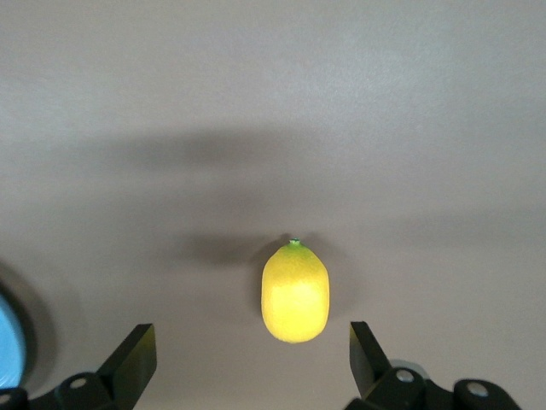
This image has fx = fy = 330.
The spot at pixel (x=206, y=383) sits 356 mm from the camera.
The spot at pixel (x=140, y=313) sits 337 mm from the camera.
The spot at pixel (x=332, y=319) sits 329 mm from the camera.
